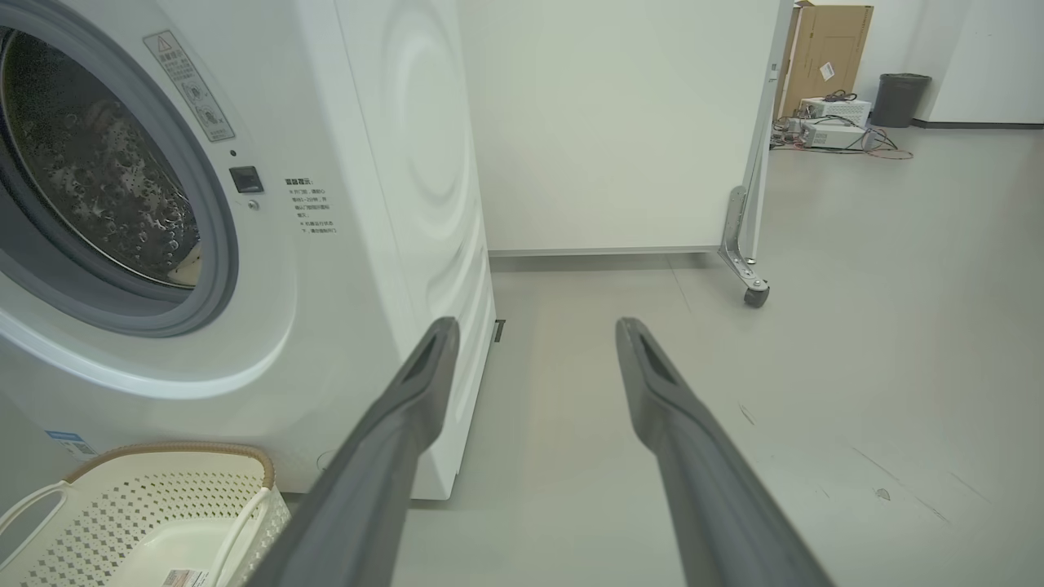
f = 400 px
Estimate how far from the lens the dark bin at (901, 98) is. 2.188 metres or so.
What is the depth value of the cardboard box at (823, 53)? 2.315 metres.
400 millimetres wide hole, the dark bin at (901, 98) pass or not yes
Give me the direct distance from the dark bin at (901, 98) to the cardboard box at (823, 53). About 0.512 metres.
